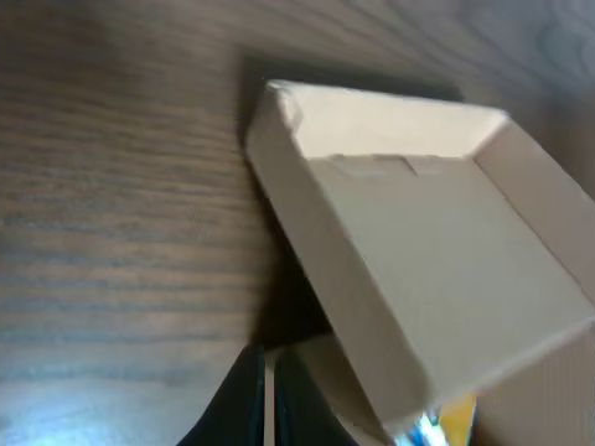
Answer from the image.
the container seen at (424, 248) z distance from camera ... 8.3 inches
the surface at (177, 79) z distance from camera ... 7.5 inches
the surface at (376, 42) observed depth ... 10.8 inches
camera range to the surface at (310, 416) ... 2.5 inches
